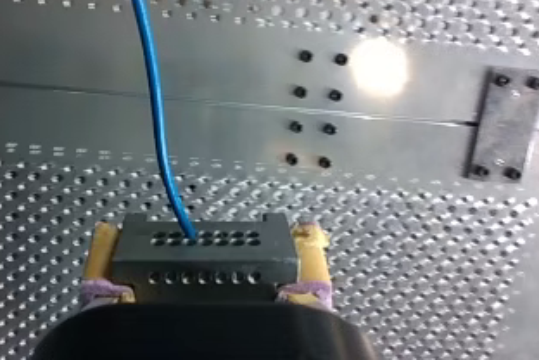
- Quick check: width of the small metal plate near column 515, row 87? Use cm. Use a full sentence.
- Edge to edge, the small metal plate near column 515, row 87 spans 5.0 centimetres.
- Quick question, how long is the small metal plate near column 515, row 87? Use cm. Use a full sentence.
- The overall length of the small metal plate near column 515, row 87 works out to 10.0 centimetres.
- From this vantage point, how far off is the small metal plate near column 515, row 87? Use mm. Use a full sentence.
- Relative to the camera, the small metal plate near column 515, row 87 sits at a depth of 456 millimetres.
